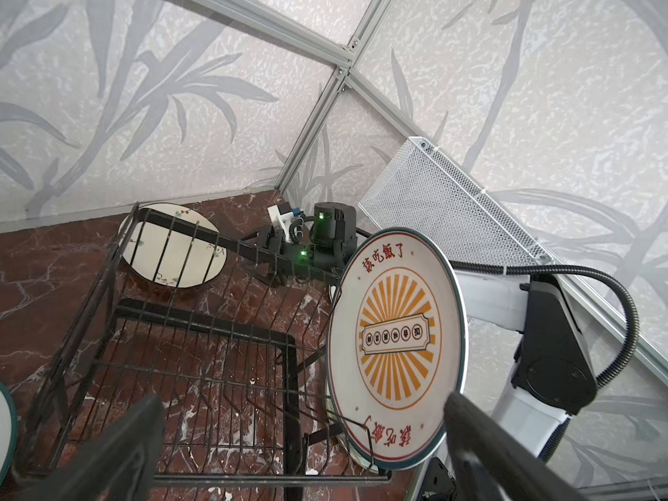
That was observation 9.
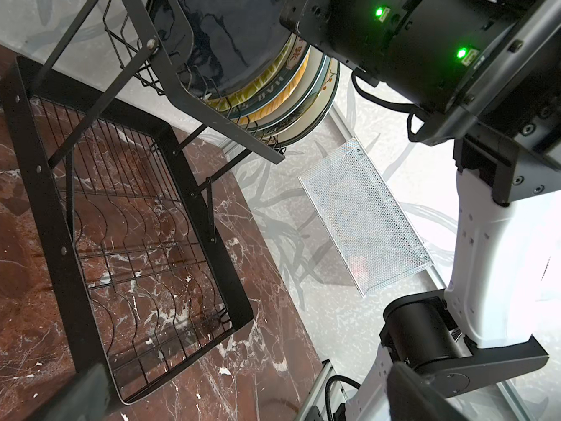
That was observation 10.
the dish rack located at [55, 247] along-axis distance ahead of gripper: 189 millimetres
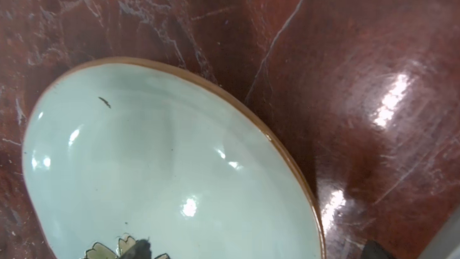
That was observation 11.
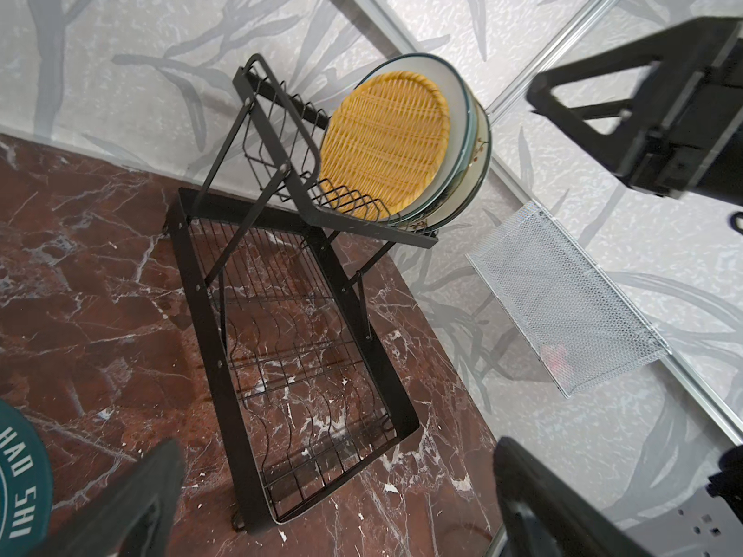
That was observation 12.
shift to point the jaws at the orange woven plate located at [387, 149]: 63 millimetres to the right; 45 millimetres up
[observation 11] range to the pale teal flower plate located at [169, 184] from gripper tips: 70 millimetres
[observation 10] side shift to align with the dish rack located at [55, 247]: 201 millimetres to the left
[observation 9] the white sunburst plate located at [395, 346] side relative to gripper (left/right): right
